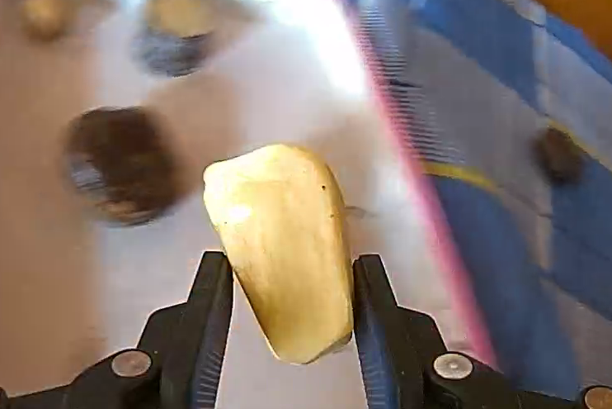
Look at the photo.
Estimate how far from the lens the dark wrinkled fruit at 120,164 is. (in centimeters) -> Maybe 16.9 centimeters.
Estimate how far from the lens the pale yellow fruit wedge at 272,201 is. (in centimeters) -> Maybe 10.6 centimeters.
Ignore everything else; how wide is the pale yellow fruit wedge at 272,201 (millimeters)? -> Around 26 millimeters, I'd say.
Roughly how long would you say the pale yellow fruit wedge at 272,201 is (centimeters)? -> 4.6 centimeters.
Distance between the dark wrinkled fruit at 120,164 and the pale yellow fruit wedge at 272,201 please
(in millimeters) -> 84 millimeters
